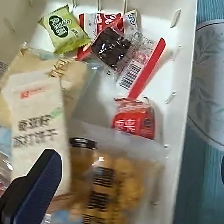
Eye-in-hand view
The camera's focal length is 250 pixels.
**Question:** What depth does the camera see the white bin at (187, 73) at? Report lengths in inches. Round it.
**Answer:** Approx. 9 in

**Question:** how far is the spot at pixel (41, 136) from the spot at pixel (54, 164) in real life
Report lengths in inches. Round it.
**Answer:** Approx. 4 in

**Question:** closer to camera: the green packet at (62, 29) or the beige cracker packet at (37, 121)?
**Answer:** The beige cracker packet

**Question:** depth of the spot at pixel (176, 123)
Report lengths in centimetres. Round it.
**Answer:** Approx. 23 cm

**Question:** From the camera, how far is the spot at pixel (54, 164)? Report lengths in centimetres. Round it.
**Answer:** Approx. 11 cm

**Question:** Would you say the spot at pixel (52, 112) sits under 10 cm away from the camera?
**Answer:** No

